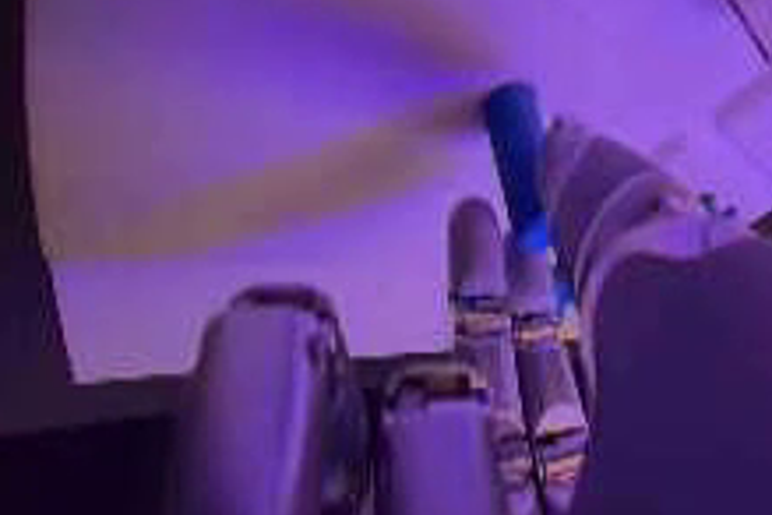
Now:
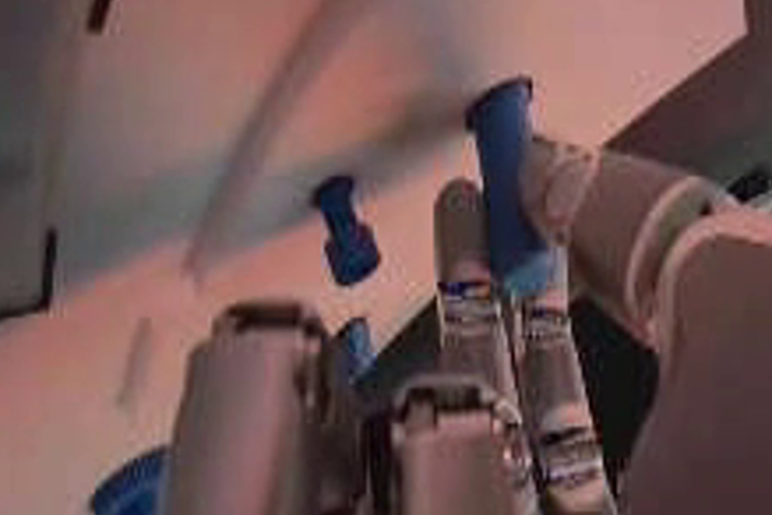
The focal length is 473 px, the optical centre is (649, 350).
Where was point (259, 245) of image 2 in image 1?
[764, 113]
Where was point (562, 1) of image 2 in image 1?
out of view
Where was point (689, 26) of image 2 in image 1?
out of view
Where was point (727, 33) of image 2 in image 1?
out of view
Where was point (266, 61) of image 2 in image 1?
out of view
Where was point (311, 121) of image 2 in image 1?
out of view
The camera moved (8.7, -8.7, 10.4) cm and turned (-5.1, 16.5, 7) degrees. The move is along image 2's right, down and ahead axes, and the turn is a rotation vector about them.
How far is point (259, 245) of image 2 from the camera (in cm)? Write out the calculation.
Match in image 1: (764, 113)
Lens distortion: too large to triangulate
Estimated depth ≈ 10.1 cm
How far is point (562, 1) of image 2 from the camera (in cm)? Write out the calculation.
Match in image 1: out of view, so can't triangulate
Estimated depth ≈ 11.2 cm
